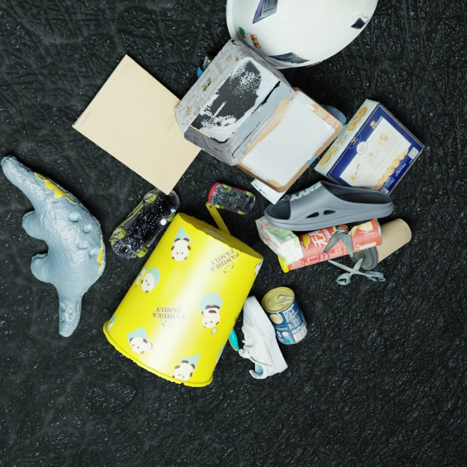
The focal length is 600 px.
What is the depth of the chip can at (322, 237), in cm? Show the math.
Opposite edges: (278, 258), (381, 229)
Physical size across the line of sight ≈ 22.5 cm
Size in the image = sqrt((381 - 278)^2 + (258 - 229)^2) = 107 px
Depth = focal length * physical size / size in the image = 600 * 22.5 / 107 = 126.2 cm
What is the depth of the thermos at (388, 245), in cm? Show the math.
Opposite edges: (352, 261), (405, 222)
Physical size across the line of sight ≈ 14.9 cm
Size in the image = sqrt((405 - 352)^2 + (261 - 222)^2) = 66 px
Depth = focal length * physical size / size in the image = 600 * 14.9 / 66 = 135.5 cm
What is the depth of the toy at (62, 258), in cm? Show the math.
Opposite edges: (13, 156), (64, 337)
Physical size across the line of sight ≈ 32.9 cm
Size in the image = sqrt((64 - 13)^2 + (337 - 156)^2) = 188 px
Depth = focal length * physical size / size in the image = 600 * 32.9 / 188 = 105.0 cm
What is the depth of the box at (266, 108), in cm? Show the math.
Opposite edges: (198, 77), (309, 166)
Physical size across the line of sight ≈ 24.9 cm
Size in the image = sqrt((309 - 198)^2 + (166 - 77)^2) = 142 px
Depth = focal length * physical size / size in the image = 600 * 24.9 / 142 = 105.2 cm
